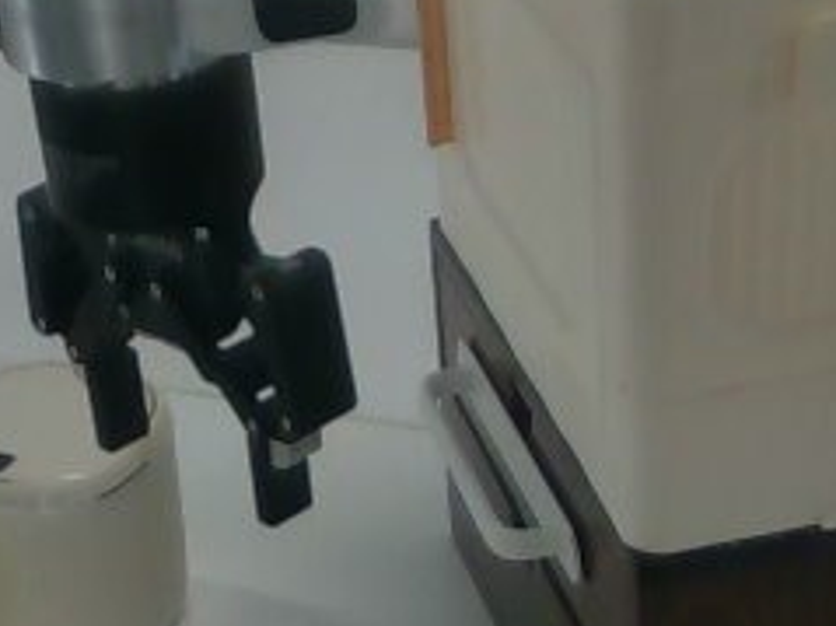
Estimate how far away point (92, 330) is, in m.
0.765
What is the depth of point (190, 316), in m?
0.716
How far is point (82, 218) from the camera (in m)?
0.700
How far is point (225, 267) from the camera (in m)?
0.702
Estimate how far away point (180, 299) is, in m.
0.717
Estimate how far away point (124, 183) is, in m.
0.684
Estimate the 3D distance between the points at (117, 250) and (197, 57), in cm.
8.7
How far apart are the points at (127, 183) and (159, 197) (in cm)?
1.1
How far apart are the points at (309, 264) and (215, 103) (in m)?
0.060
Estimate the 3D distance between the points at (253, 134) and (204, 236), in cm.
3.7
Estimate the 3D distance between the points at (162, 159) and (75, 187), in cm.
3.4
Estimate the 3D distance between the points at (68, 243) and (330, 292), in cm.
12.3
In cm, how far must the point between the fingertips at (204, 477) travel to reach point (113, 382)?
5.1
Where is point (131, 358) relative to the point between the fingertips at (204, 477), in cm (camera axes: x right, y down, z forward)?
-2.8, -4.5, 1.5
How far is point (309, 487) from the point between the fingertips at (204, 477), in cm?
5.6
